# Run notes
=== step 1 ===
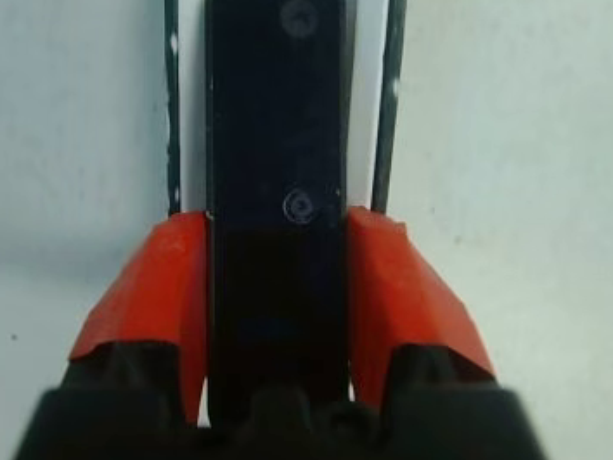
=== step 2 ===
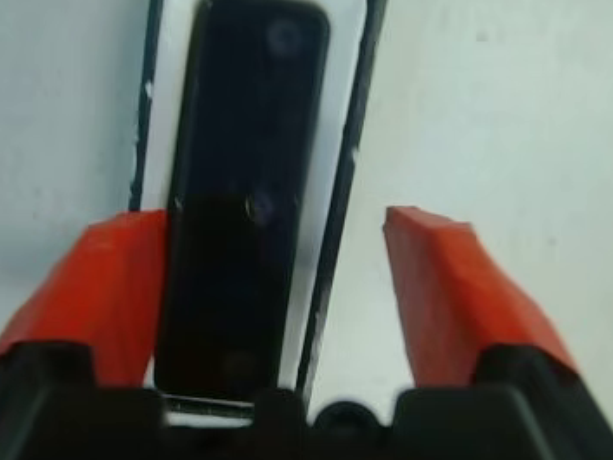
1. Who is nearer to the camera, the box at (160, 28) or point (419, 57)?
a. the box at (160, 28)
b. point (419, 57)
a. the box at (160, 28)
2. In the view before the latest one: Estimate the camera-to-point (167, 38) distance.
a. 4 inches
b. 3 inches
a. 4 inches
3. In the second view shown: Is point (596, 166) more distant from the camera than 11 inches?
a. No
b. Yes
a. No
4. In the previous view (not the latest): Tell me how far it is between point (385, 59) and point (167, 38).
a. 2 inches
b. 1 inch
a. 2 inches
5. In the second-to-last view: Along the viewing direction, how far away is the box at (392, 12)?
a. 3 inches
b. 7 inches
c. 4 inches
c. 4 inches
